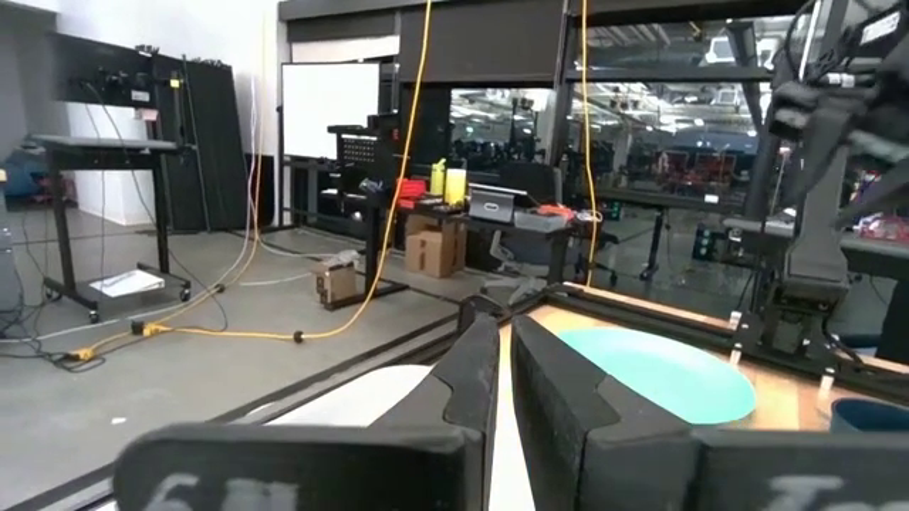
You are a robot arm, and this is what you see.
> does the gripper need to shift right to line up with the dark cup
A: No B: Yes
B
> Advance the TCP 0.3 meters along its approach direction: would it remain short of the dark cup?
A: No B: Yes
A
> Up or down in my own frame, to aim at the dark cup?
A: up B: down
B
